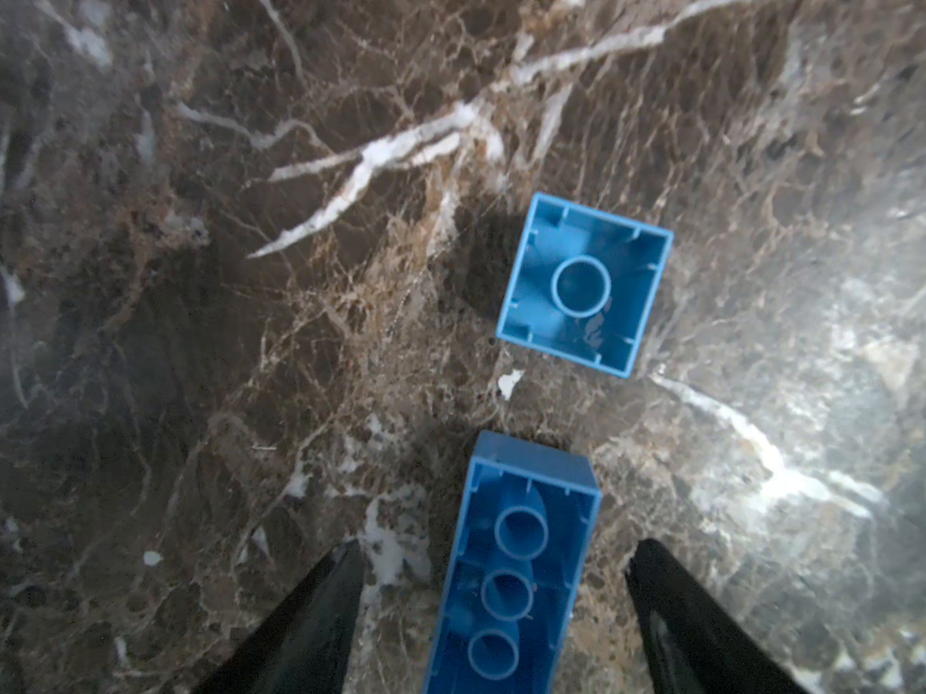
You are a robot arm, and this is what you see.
Operator: Left or right: which way must the jaws travel to line up with the light blue square brick at (584, 285)? Use a full sentence.
Robot: To reach the light blue square brick at (584, 285), the hand has to go right.
Operator: How far laterally do the gripper fingers have to travel to be aligned with the oblong blue brick at (516, 571)? Use a full sentence.
Robot: To be in line with the oblong blue brick at (516, 571), the fingertips should slide 0.6 cm right.
Operator: What is the projected distance from the fingertips to the light blue square brick at (584, 285) along the approach direction? Use a full sentence.
Robot: Counting only the direction the gripper points, the light blue square brick at (584, 285) is ahead of the jaw tips by 2.9 cm.
Operator: Relative to the claw's center line in the wrist camera, how far up or down is the oblong blue brick at (516, 571)? Use a full sentence.
Robot: To line the gripper up with the oblong blue brick at (516, 571) in its own frame, it must move 0.5 cm down.
Operator: the depth at the oblong blue brick at (516, 571)? Use a full sentence.
Robot: From the viewpoint of this photo, the oblong blue brick at (516, 571) is 9.7 cm away.
